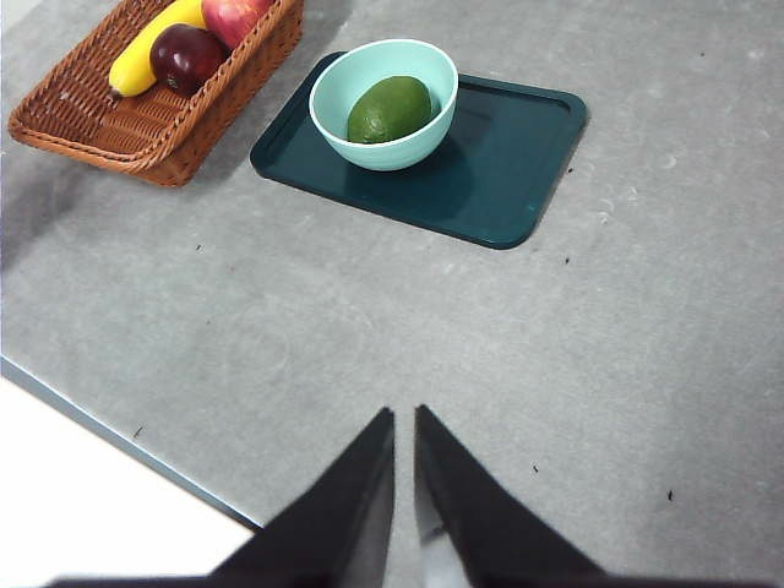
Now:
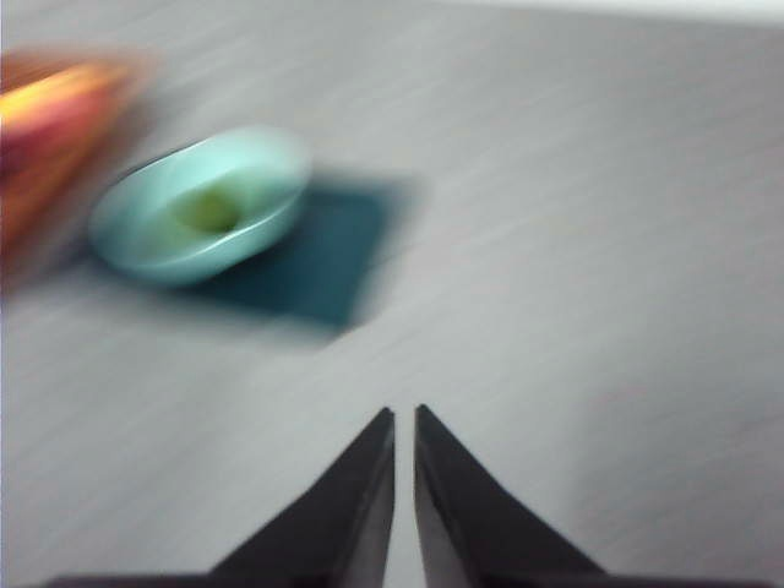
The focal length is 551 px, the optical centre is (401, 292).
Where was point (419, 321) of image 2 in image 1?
[592, 245]
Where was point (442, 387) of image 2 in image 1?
[610, 315]
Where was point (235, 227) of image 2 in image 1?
[410, 128]
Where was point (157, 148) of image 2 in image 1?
[342, 48]
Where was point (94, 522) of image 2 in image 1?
[275, 384]
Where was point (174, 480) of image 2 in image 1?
[343, 361]
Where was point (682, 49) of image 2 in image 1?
out of view
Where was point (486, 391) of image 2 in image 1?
[659, 326]
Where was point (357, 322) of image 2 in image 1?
[525, 239]
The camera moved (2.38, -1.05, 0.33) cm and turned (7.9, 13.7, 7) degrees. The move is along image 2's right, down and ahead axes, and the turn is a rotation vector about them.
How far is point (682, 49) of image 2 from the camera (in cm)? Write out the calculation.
In image 1: out of view, so can't triangulate
Depth by eye ≈ 63.3 cm
